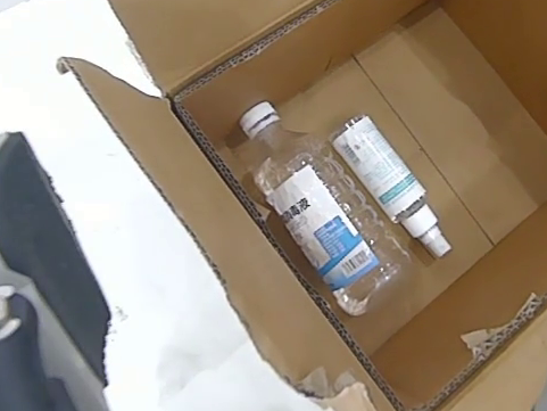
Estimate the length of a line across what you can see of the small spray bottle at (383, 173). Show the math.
Actual span ≈ 13.9 cm
Edges: (345, 124), (446, 253)
Span in the image = √((446 − 345)² + (253 − 124)²) = 164 px
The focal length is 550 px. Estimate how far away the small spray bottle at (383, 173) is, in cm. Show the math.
Distance = focal length × actual span ÷ span in the image = 550 × 13.9 ÷ 164 = 46.6 cm
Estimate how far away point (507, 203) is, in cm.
50.7
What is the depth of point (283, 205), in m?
0.415
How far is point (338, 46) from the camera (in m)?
0.454
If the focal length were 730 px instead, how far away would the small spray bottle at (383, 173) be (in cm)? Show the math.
Distance = focal length × actual span ÷ span in the image = 730 × 13.9 ÷ 164 = 61.9 cm
